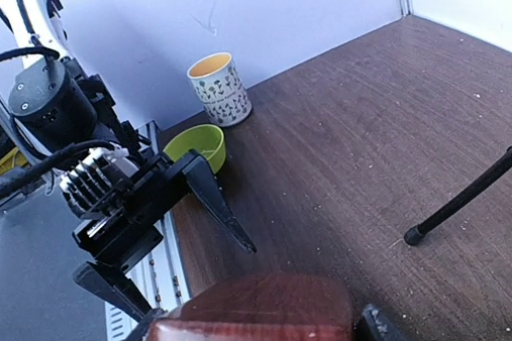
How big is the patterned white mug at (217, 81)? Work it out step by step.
Real size ≈ 14.1 cm
Opposite edges: (205, 57), (238, 122)
Size in the image = √((238 - 205)² + (122 - 57)²) = 73 px
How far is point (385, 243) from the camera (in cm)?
36.2
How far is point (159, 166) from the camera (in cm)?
25.6
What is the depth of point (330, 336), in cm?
6.5
